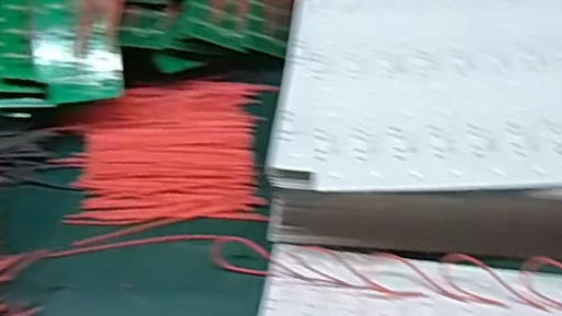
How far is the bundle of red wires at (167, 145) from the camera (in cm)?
47.0
